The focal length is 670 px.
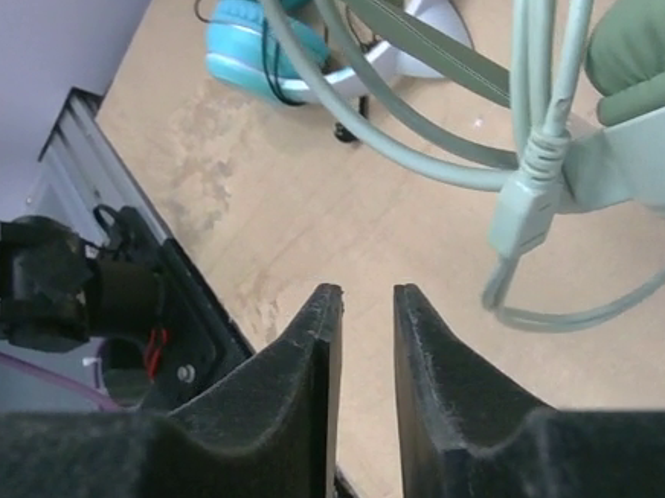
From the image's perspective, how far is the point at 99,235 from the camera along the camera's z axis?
2.137 ft

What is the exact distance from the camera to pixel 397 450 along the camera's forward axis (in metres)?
0.396

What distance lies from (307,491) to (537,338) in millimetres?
281

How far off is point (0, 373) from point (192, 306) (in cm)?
35.4

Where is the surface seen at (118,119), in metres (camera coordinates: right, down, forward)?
(-0.212, -0.130, 0.670)

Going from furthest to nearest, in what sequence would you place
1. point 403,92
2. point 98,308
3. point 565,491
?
point 98,308 > point 403,92 > point 565,491

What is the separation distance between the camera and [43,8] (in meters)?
0.663

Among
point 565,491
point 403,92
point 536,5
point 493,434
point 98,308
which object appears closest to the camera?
point 565,491

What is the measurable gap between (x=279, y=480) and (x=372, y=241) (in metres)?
0.366

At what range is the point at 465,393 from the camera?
0.275 feet

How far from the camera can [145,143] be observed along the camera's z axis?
0.631 meters

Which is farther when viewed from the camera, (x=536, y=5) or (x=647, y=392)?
(x=647, y=392)

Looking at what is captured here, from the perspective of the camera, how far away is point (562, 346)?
332mm

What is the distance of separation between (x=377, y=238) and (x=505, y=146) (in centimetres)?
10.3

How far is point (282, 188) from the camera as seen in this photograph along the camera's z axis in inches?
19.37

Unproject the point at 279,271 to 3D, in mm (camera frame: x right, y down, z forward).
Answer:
(-37, 16, 483)

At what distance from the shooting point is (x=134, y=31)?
0.727 m

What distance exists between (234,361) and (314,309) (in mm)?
388

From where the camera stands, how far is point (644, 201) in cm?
11.6

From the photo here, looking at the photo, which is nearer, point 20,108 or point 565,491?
point 565,491

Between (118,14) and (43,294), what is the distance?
0.371 metres

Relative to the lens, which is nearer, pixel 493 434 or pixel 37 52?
pixel 493 434

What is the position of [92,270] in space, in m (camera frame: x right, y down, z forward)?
(-0.178, 0.015, 0.505)
